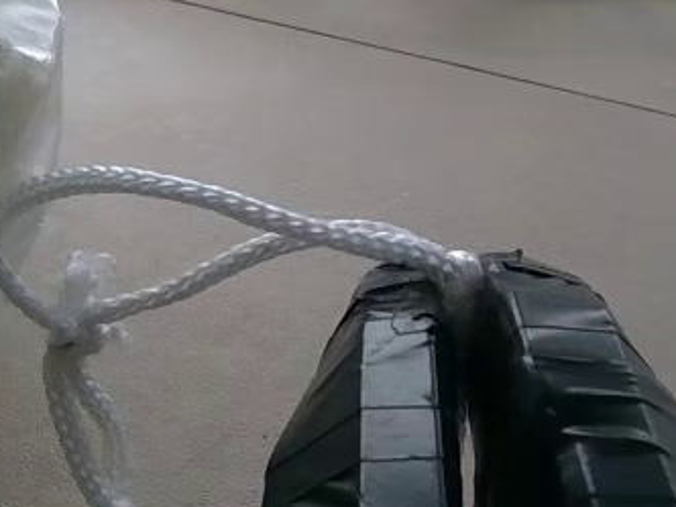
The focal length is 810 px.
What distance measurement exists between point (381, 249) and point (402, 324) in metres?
0.011

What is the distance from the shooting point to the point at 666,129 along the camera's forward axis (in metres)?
0.198

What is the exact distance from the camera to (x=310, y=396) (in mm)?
73

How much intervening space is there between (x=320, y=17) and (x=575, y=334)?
0.176 meters

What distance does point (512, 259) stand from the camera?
84 millimetres

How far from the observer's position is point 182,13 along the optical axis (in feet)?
0.744

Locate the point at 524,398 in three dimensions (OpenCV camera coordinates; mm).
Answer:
(16, 12, 68)

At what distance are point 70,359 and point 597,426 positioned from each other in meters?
0.071

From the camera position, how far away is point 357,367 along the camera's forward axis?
2.73 inches

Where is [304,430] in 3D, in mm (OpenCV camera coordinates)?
(-3, 14, 66)

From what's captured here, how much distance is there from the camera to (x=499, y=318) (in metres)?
0.076

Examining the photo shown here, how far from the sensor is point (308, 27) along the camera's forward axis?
0.224 metres

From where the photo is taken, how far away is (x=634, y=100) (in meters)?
0.206

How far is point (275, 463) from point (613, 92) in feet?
0.569

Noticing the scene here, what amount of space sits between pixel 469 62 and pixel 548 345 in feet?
0.516

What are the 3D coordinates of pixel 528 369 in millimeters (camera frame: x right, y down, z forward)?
(16, 10, 69)

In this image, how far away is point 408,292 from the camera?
8.0cm
